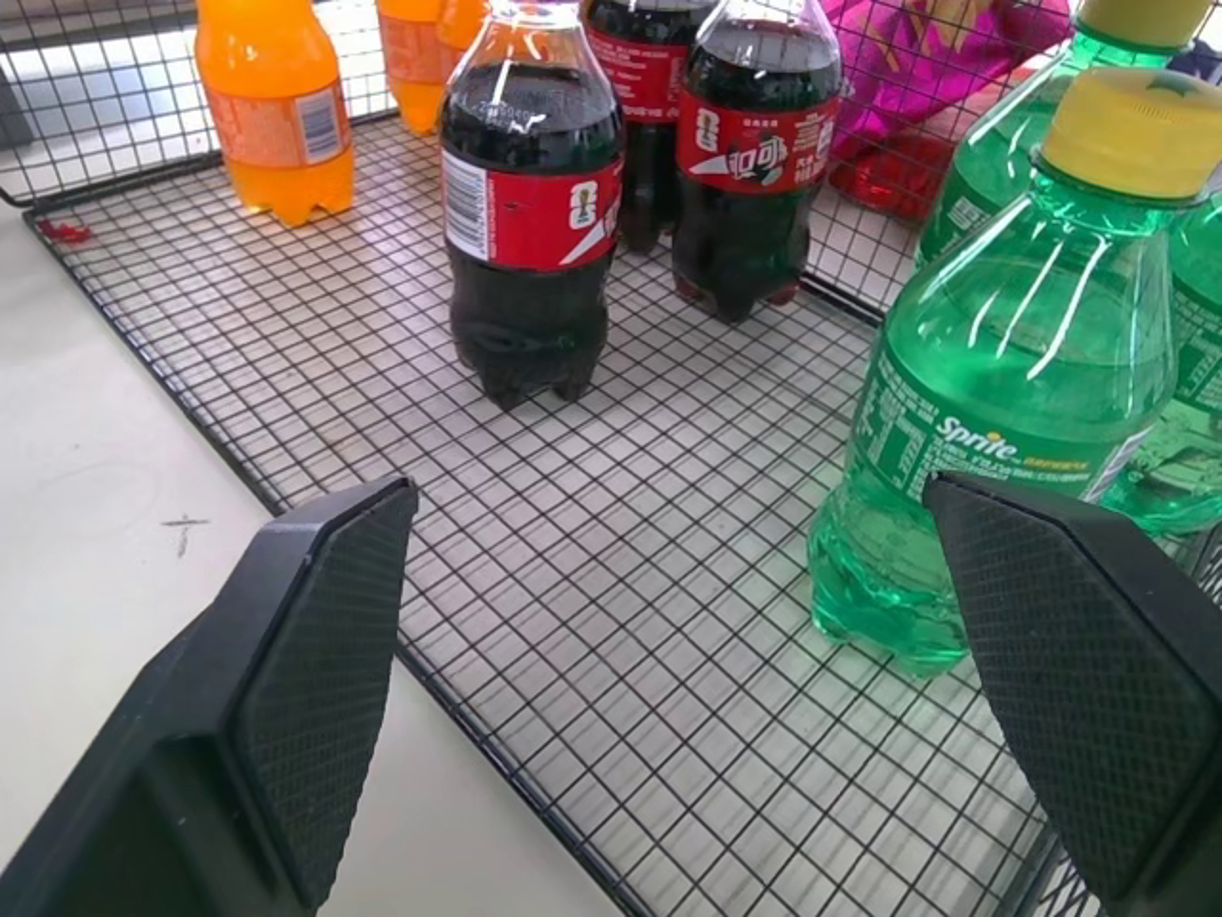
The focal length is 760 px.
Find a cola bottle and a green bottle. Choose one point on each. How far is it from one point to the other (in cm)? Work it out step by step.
Cola bottle: pixel (531, 119), depth ~ 22.9 cm
Green bottle: pixel (1121, 33), depth ~ 20.7 cm
Difference across the image ~ 16.6 cm
Depth difference = 22.9 - 20.7 = 2.2 cm
Straight-line distance = sqrt(difference across the image**2 + depth difference**2) = sqrt(16.6**2 + 2.2**2) = 16.7 cm
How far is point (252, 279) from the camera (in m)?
0.356
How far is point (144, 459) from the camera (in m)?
0.273
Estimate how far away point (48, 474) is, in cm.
26.4
